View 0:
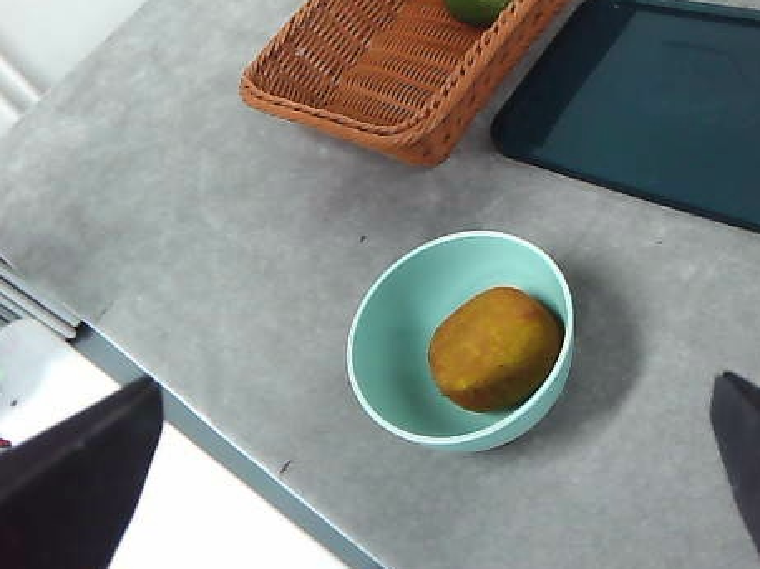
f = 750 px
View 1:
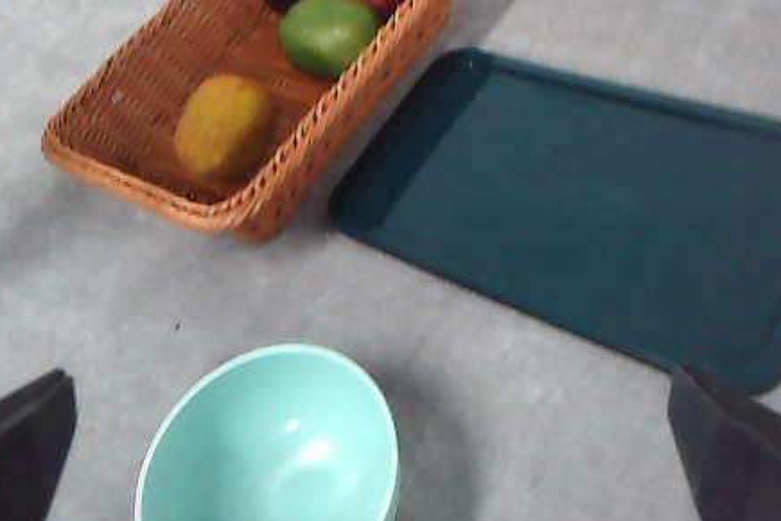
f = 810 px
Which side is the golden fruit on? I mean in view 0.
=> right
